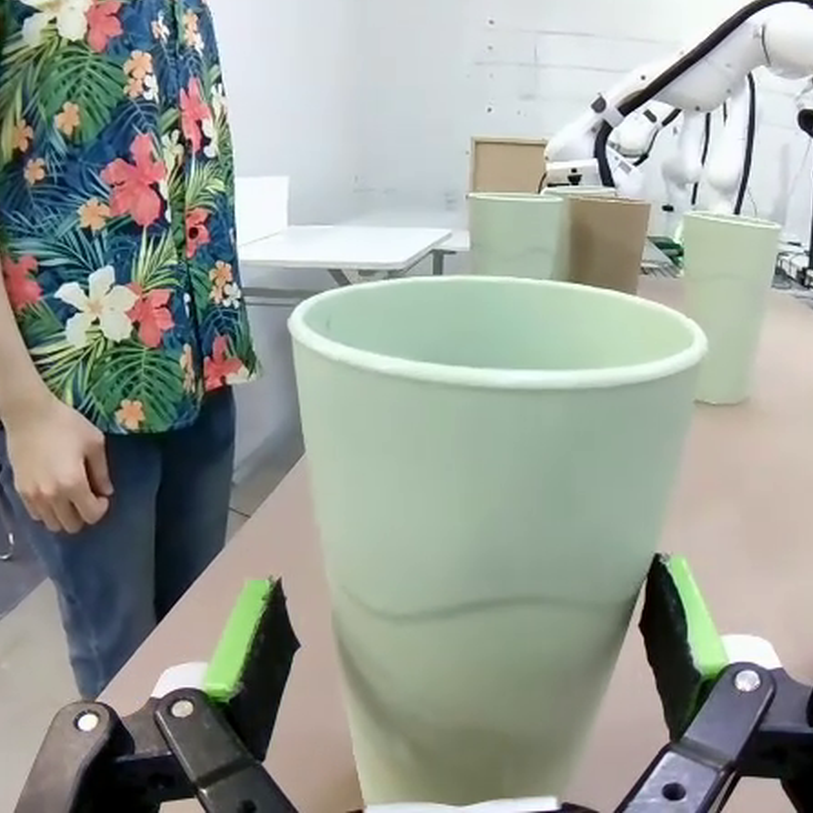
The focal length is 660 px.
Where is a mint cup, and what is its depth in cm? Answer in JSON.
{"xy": [491, 539], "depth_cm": 10.0}
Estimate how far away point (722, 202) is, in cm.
192.9
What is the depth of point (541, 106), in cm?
341.4
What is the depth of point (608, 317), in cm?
14.9
